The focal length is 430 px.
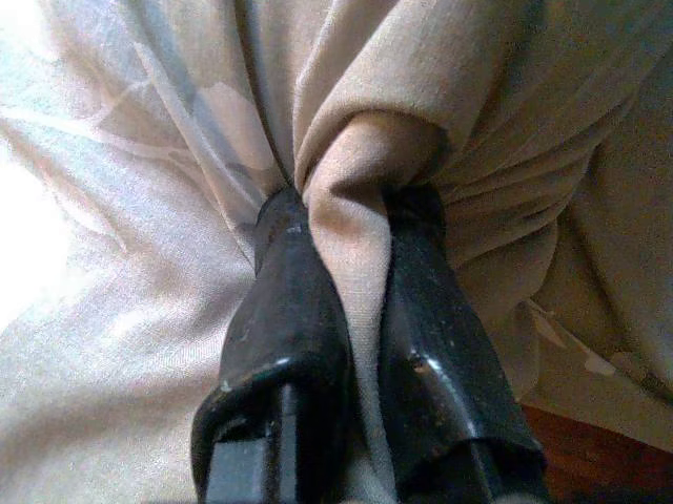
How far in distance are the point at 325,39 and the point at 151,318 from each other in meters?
0.065

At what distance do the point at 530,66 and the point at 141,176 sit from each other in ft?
0.271

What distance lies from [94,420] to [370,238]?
0.069 meters

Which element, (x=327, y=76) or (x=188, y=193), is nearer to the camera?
(x=327, y=76)

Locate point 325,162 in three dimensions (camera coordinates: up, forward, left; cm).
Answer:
(1.3, 6.2, 0.1)

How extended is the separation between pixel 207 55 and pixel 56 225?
56 millimetres

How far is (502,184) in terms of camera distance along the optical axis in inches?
3.43

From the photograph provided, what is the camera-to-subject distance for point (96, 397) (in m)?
0.084

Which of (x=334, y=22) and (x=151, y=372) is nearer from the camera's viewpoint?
(x=334, y=22)

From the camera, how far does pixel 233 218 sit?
90 mm

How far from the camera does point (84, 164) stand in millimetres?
97

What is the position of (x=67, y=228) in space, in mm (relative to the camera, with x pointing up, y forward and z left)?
(5, 98, 63)

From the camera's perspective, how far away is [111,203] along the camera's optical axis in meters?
0.095

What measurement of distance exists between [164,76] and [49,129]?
0.039 m

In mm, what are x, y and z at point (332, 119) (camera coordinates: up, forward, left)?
(19, 62, 0)

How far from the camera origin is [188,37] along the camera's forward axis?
76 millimetres

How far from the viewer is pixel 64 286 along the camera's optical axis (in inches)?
3.62

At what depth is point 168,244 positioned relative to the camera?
9.4 centimetres

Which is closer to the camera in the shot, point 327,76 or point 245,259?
point 327,76

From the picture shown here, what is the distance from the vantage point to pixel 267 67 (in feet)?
0.246
